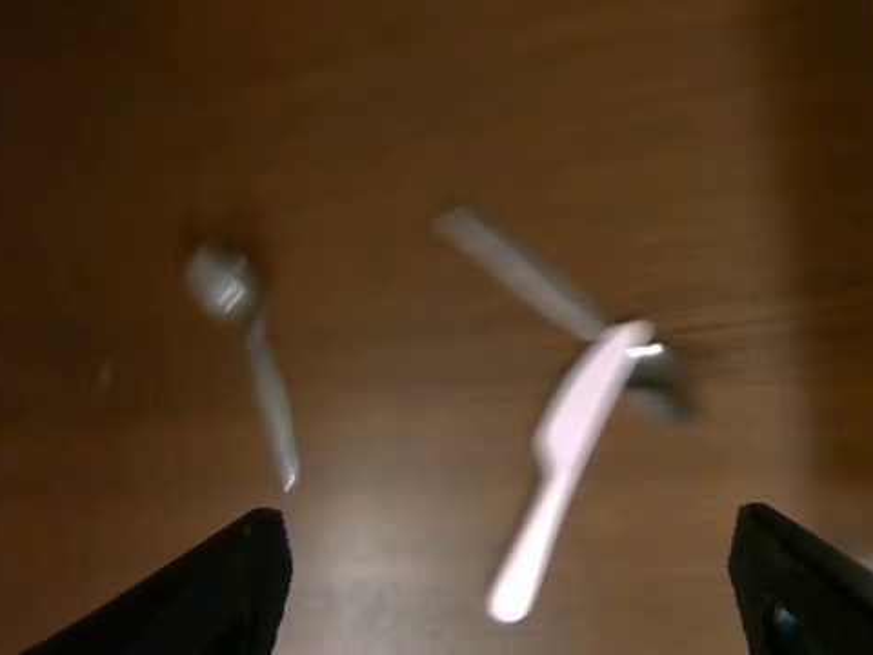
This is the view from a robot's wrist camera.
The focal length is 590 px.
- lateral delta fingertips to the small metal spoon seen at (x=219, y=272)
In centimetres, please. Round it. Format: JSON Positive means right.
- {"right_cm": -14}
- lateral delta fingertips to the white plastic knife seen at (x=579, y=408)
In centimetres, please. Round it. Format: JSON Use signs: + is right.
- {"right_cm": 3}
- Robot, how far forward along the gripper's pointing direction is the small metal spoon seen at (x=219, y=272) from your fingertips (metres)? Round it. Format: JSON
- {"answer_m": 0.19}
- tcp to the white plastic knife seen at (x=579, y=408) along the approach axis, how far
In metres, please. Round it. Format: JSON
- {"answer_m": 0.16}
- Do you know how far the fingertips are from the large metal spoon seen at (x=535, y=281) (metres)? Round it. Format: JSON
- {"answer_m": 0.18}
